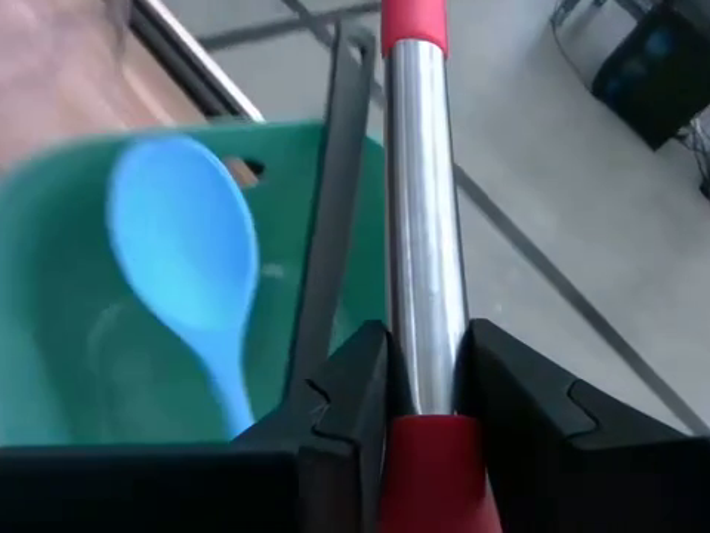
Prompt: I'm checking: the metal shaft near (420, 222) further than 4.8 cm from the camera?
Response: yep

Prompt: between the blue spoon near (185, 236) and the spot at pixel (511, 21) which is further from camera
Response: The spot at pixel (511, 21) is further away.

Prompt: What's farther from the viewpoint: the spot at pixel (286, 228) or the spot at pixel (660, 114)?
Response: The spot at pixel (660, 114), it's more distant.

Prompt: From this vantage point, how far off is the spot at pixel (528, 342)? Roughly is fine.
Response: Approximately 147 cm.

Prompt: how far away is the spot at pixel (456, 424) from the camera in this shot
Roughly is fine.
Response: That's 8 cm.

